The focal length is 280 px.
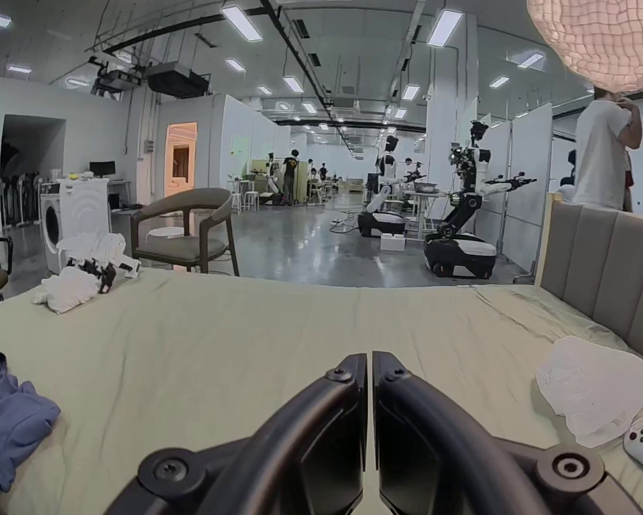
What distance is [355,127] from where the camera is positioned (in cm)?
727.8

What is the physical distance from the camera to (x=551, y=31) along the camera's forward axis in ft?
2.12

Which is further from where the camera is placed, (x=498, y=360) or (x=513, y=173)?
(x=513, y=173)

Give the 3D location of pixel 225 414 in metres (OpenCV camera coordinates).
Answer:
(-0.168, 0.257, 0.407)

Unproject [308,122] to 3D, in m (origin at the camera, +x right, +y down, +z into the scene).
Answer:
(-0.482, -3.759, 7.266)

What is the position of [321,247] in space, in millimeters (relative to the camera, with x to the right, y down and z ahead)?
(-2, -124, 3560)

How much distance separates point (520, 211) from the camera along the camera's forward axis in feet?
8.15

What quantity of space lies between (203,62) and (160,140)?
2.40 meters

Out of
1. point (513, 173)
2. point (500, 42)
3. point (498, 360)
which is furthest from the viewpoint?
point (500, 42)

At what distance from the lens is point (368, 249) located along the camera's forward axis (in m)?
3.48

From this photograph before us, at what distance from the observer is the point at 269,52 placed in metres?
5.98

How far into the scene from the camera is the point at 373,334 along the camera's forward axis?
663 mm

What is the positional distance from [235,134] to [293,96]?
7.046 ft

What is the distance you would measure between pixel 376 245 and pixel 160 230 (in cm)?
260.8

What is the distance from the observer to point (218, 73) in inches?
250.04

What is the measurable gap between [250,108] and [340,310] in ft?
26.23

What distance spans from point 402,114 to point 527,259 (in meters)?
6.23

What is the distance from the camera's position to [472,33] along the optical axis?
13.828 ft

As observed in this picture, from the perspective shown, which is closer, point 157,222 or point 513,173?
point 513,173

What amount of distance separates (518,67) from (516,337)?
797.6cm

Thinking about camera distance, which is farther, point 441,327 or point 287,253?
point 287,253

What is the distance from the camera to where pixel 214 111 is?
6381mm

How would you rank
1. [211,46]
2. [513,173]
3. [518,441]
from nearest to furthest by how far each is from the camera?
[518,441], [513,173], [211,46]
